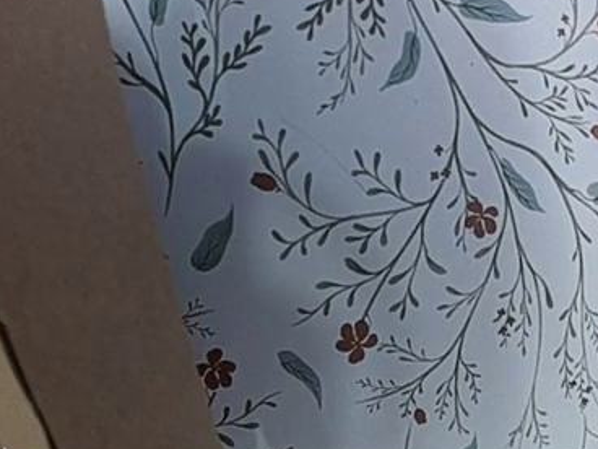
Operator: What's the camera depth reading for point column 413, row 355?
Robot: The camera is 23.4 cm from point column 413, row 355.
Operator: Give me the range from the camera to point column 272, row 428.
Robot: About 24.3 cm.
Operator: Could you work out the distance between point column 413, row 355 and point column 434, row 412?
Robot: Around 3.1 cm.
Operator: Point column 376, row 170 — depth?
Robot: Roughly 22.3 cm from the viewpoint.
Operator: Tell me the distance from the viewpoint to point column 186, row 148.
Robot: Around 22.6 cm.
Operator: I need the actual distance from point column 376, row 170 to point column 228, row 355, not the on-screen one.
Robot: Best guess: 10.2 cm.
